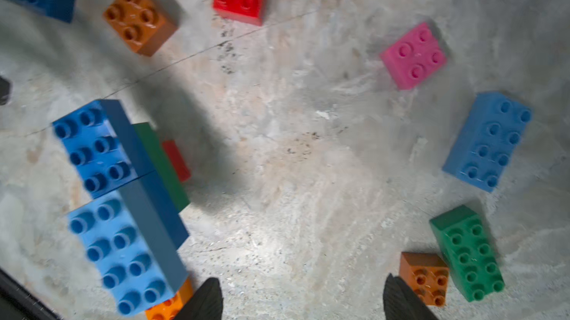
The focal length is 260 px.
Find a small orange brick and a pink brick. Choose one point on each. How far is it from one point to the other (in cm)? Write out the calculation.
Small orange brick: pixel (143, 25), depth ≈ 17.7 cm
Pink brick: pixel (414, 57), depth ≈ 18.0 cm
Offset in the image plane ≈ 18.8 cm
Depth offset = 18.0 - 17.7 = 0.3 cm
Total distance = √(offset in the image plane² + depth offset²) = √(18.8² + 0.3²) = 18.8 cm
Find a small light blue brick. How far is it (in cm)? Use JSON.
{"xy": [490, 135], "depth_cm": 18.5}
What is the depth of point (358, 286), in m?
0.23
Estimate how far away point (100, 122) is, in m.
0.15
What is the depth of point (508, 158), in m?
0.19
